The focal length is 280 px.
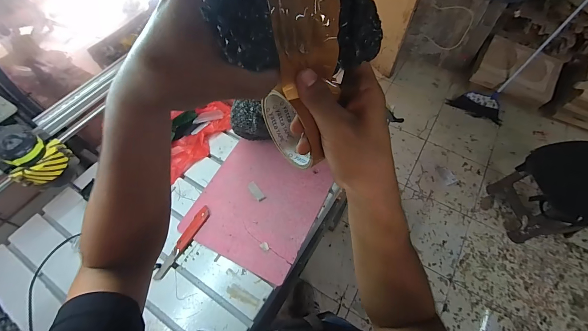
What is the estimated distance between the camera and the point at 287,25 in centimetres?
17.7

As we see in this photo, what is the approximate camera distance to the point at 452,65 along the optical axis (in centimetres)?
210.9

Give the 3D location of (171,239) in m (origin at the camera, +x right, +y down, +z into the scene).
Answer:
(-0.333, 0.201, 0.776)

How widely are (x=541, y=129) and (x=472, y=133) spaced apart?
1.636 ft

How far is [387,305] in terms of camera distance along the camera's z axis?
35.4cm

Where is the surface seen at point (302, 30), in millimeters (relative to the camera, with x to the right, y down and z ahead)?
(6, -86, 182)

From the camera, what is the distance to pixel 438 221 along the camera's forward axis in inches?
63.68

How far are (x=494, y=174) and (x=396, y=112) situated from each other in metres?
0.72

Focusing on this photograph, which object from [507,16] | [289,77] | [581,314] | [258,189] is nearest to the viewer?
[289,77]

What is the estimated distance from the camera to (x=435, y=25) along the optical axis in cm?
201.8

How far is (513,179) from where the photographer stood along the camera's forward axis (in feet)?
4.93

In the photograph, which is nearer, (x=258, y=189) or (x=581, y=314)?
(x=258, y=189)

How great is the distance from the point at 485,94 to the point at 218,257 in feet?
6.82

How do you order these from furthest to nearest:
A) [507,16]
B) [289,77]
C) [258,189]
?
[507,16]
[258,189]
[289,77]

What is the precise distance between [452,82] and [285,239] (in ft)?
6.43

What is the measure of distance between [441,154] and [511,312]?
0.92 m

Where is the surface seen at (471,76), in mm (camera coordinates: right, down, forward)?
(1263, -632, 2027)

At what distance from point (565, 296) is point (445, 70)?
155.9 centimetres

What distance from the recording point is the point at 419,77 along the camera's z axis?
2151 mm

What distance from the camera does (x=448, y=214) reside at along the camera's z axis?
1.63 meters

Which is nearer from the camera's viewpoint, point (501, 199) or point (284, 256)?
point (284, 256)

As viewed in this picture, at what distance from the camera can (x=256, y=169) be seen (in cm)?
88.8

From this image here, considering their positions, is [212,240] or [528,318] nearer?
[212,240]
